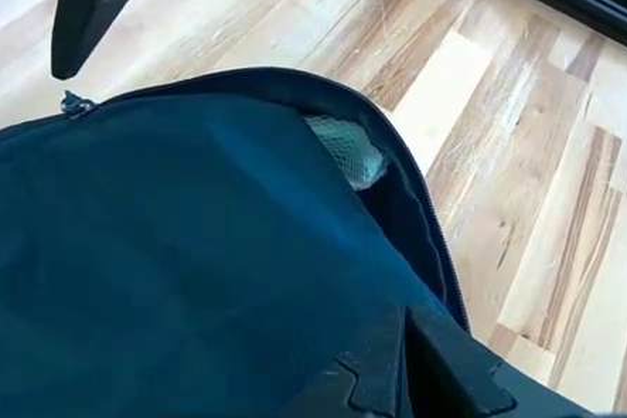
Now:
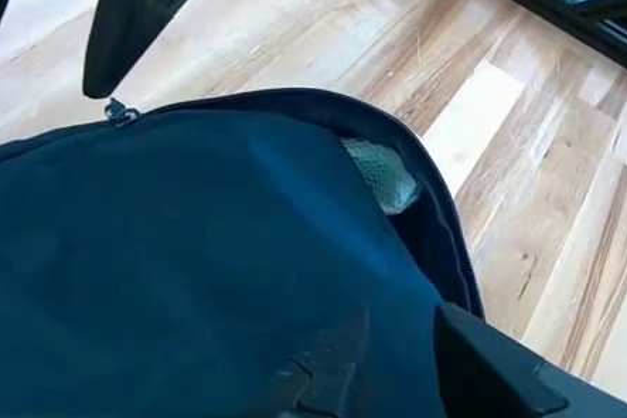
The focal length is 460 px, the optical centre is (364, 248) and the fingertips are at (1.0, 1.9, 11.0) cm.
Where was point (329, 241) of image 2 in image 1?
[294, 218]
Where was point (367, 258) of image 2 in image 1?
[334, 233]
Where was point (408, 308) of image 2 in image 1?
[380, 282]
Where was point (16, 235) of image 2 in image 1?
out of view
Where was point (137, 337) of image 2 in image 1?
[109, 327]
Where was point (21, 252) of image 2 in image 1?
out of view
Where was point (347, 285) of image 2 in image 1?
[315, 261]
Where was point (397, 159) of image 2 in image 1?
[363, 134]
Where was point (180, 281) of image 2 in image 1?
[148, 268]
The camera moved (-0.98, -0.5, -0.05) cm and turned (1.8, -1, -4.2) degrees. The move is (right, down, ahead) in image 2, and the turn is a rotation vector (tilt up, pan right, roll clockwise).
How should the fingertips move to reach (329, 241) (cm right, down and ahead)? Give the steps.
Same point in image 1: (294, 218)
Lens distortion: small
With the camera's turn undone = (294, 218) rotated by (-1.8, 1, 4.2) degrees = (304, 228)
Parallax in x = 304 − 329 = -25 px
Pixels from centre = 304 − 364 = -60 px
Depth = (focal length × move right − pixels from centre × move ahead) / parallax = (460 × (-0.98) − (-60) × (-0.05)) / (-25) = (-450.8 − 3) / (-25) = -453.8 / (-25) = 18.2 cm
Right of the camera = (x − centre x) × depth / focal length = (329 − 364) × 18.2 / 460 = -1.4 cm
Down from the camera = (y − centre y) × depth / focal length = (241 − 248) × 18.2 / 460 = -0.3 cm
Offset = (right, down, depth) − fingertips = (-1.4, -0.3, 18.2) − (1.0, 1.9, 11.0) = (-2.4, -2.2, 7.2) cm
Between the fingers? no
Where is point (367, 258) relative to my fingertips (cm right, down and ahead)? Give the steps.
Same point in image 1: (334, 233)
Lens distortion: small
With the camera's turn undone = (334, 233) rotated by (-1.8, 1, 4.2) degrees = (343, 246)
Parallax in x = 343 − 367 = -24 px
Pixels from centre = 343 − 364 = -21 px
Depth = (focal length × move right − pixels from centre × move ahead) / parallax = (460 × (-0.98) − (-21) × (-0.05)) / (-24) = (-450.8 − 1.05) / (-24) = -451.85 / (-24) = 18.8 cm
Right of the camera = (x − centre x) × depth / focal length = (367 − 364) × 18.8 / 460 = 0.1 cm
Down from the camera = (y − centre y) × depth / focal length = (258 − 248) × 18.8 / 460 = 0.4 cm
Offset = (right, down, depth) − fingertips = (0.1, 0.4, 18.8) − (1.0, 1.9, 11.0) = (-0.9, -1.5, 7.8) cm
Between the fingers? no
